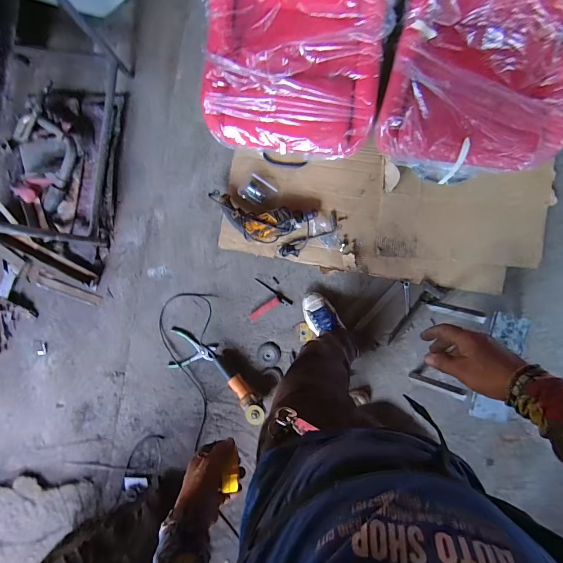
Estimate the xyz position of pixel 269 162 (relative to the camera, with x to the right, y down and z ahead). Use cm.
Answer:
(-4.4, -43.7, 124.8)

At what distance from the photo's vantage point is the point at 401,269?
4.000ft

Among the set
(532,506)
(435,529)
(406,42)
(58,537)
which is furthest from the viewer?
(58,537)

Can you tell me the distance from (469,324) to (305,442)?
822mm

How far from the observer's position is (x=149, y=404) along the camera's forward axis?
1309 millimetres

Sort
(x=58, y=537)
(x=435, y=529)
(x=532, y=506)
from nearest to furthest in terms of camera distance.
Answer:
(x=435, y=529), (x=532, y=506), (x=58, y=537)

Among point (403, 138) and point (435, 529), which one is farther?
point (403, 138)

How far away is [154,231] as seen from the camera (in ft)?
4.245

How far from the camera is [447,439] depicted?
1.245 metres

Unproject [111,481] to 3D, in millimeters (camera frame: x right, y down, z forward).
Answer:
(-651, 768, 1305)

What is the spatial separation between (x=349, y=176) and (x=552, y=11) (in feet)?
2.112

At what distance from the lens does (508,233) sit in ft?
3.901

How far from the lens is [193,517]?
17.02 inches

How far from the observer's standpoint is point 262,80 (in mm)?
1019

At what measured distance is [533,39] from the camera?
2.975 feet

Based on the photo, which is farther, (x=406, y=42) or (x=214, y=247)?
(x=214, y=247)

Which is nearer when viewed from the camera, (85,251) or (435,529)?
(435,529)

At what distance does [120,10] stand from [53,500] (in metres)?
1.961

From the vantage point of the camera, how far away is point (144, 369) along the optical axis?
130.3 cm

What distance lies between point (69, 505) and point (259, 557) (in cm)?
149.7

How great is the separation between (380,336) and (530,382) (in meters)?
0.875

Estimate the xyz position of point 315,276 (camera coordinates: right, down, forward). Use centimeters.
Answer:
(12.3, -1.7, 123.1)

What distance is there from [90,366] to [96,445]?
31.3 cm
